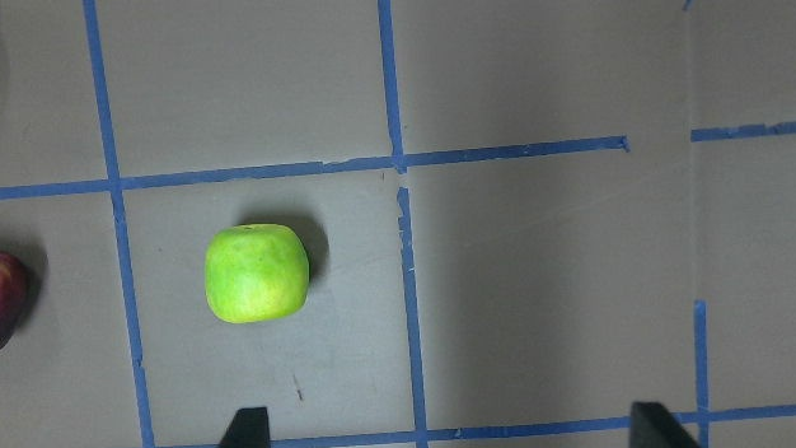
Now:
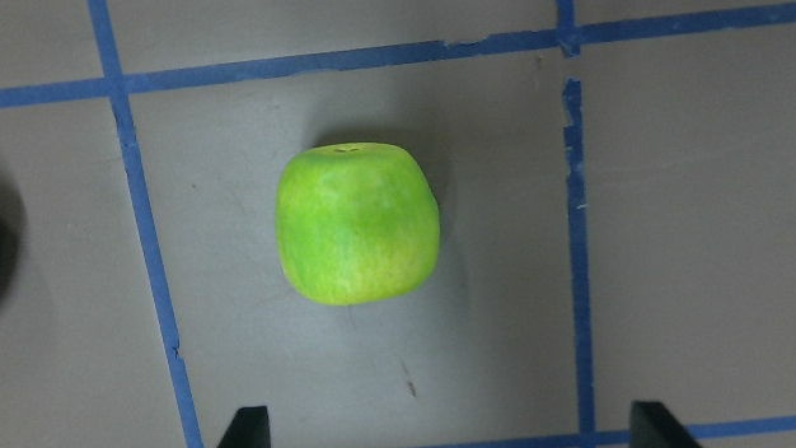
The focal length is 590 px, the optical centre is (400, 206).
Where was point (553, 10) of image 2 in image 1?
[389, 144]
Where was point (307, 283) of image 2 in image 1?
[219, 308]
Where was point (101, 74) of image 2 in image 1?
[106, 177]
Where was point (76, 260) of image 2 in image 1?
[78, 297]
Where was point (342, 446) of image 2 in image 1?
hidden
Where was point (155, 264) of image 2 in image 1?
[131, 301]
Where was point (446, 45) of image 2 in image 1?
[324, 164]
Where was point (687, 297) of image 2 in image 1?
[487, 333]
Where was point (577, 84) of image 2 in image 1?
[406, 190]
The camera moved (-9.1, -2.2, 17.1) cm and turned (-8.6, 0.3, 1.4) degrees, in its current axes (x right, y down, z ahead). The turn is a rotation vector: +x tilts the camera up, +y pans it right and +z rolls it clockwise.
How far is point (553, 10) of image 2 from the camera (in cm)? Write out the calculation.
In image 1: (389, 144)
Lens distortion: small
Without the rotation = (389, 144) rotated by (8.6, -0.3, -1.4) degrees = (383, 53)
Shift in x = 383 - 553 = -170 px
Pixels from centre = 383 - 400 = -17 px
Depth = (focal length · move right - pixels from centre · move ahead) / shift = (590 · (-9.1) - (-17) · 17.1) / (-170) = (-5369 - (-290.7)) / (-170) = -5078.3 / (-170) = 29.9 cm
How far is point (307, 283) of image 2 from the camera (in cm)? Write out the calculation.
In image 1: (219, 308)
Lens distortion: small
Without the rotation = (219, 308) rotated by (8.6, -0.3, -1.4) degrees = (220, 223)
Shift in x = 220 - 307 = -87 px
Pixels from centre = 220 - 400 = -180 px
Depth = (focal length · move right - pixels from centre · move ahead) / shift = (590 · (-9.1) - (-180) · 17.1) / (-87) = (-5369 - (-3078)) / (-87) = -2291 / (-87) = 26.3 cm
